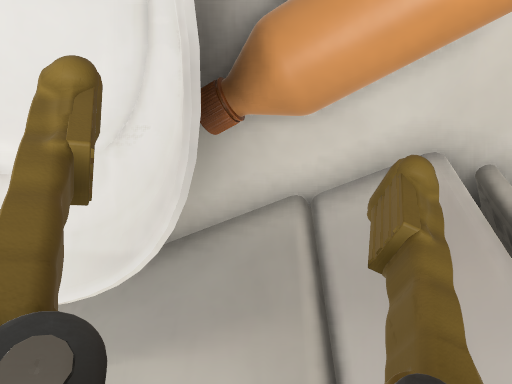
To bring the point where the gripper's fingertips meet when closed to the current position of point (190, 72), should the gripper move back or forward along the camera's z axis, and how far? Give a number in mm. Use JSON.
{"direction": "forward", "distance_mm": 45}

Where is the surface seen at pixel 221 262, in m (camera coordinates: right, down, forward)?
(-0.034, 0.069, 0.370)

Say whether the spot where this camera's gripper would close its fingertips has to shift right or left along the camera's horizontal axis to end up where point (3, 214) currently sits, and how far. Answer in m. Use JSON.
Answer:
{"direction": "left", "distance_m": 0.045}

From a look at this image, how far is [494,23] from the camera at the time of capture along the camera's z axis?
0.28 metres

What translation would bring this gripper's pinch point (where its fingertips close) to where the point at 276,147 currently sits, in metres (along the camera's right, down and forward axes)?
(0.021, -0.024, 0.218)

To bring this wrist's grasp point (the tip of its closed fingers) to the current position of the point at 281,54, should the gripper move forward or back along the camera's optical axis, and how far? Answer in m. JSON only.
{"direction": "forward", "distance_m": 0.095}

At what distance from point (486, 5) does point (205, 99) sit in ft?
0.59

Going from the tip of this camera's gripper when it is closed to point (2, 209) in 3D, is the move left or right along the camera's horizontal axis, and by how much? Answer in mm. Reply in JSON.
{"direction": "left", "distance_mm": 46}

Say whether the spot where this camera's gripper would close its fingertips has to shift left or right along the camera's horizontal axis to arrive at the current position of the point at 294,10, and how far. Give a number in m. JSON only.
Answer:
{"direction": "right", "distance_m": 0.025}

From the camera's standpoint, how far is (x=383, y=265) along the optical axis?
0.12m

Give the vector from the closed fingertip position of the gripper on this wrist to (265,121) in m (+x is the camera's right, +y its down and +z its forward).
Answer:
(0.010, -0.045, 0.200)

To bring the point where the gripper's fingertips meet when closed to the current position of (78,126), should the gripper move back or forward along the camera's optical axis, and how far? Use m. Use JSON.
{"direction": "back", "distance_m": 0.040}

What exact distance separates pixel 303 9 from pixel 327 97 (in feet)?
0.18

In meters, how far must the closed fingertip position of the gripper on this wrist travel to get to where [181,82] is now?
0.12

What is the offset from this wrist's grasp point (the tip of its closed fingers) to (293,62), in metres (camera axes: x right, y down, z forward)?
(0.025, -0.061, 0.095)

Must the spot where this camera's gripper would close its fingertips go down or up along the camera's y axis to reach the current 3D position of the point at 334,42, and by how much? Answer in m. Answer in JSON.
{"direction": "up", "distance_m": 0.070}

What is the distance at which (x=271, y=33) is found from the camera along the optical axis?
0.23m

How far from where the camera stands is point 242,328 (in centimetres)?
30.2

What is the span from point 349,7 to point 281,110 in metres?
0.07

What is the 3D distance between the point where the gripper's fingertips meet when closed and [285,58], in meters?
0.12
